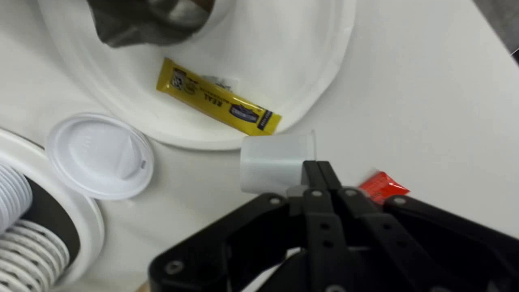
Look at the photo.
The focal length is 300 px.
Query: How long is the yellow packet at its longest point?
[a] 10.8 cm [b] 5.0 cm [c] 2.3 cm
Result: a
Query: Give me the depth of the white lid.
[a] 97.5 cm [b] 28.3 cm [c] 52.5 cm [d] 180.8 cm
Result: b
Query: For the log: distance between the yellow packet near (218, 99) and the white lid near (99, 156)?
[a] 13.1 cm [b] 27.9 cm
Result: a
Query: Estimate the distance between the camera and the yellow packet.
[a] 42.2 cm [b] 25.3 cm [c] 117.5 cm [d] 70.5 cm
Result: b
